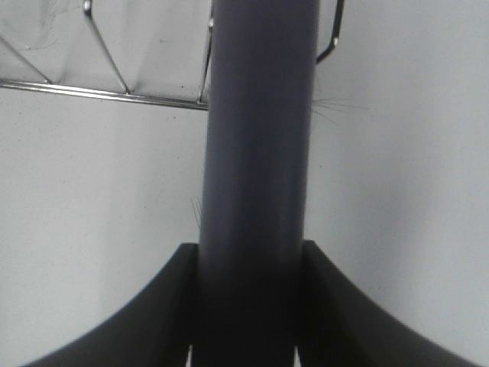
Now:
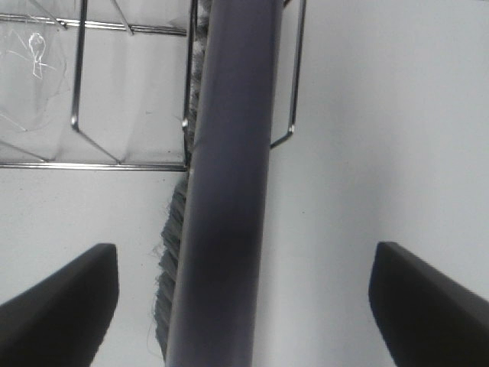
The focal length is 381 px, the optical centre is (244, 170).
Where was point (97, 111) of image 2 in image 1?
[107, 34]
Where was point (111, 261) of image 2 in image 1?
on the gripper
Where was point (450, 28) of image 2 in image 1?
out of view
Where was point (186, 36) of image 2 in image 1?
out of view
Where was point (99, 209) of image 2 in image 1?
[104, 143]
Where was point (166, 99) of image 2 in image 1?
[184, 28]
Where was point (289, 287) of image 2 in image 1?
hidden
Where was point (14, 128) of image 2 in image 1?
[16, 44]
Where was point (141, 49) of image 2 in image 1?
out of view
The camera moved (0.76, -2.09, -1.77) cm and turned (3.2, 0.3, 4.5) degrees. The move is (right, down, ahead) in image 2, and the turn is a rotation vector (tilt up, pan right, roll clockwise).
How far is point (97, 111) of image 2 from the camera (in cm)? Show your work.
Match in image 1: (107, 34)
Lens distortion: small
Corrected for the turn = (107, 34) rotated by (-3.2, -0.3, -4.5) degrees = (98, 68)
Parallax in y = 68 - 111 = -43 px
Pixels from centre = 68 - 170 = -102 px
Depth = (focal length * move down - pixels from centre * move ahead) / parallax = (381 * (-2.09) - (-102) * (-1.77)) / (-43) = (-796.29 - 180.54) / (-43) = -976.83 / (-43) = 22.7 cm
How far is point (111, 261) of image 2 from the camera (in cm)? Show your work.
Match in image 1: it moves with the camera, so can't triangulate
Estimated depth ~ 11.2 cm
